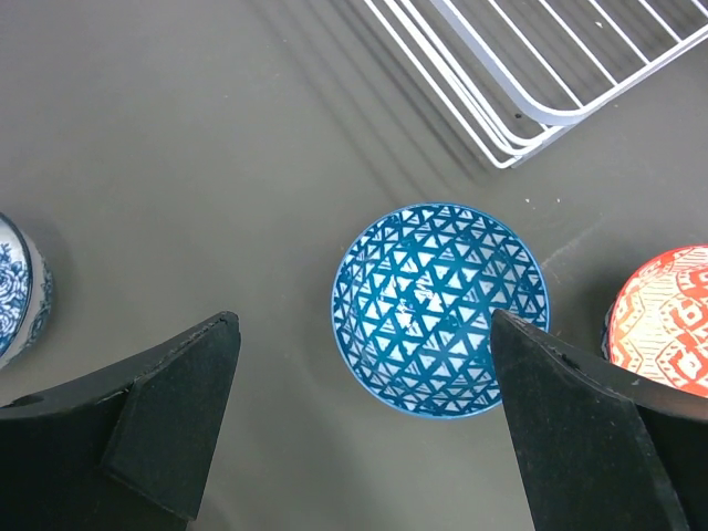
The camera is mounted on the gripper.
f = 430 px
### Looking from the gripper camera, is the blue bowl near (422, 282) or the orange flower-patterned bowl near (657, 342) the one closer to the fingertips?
blue bowl

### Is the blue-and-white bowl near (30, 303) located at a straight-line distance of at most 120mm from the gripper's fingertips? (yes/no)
No

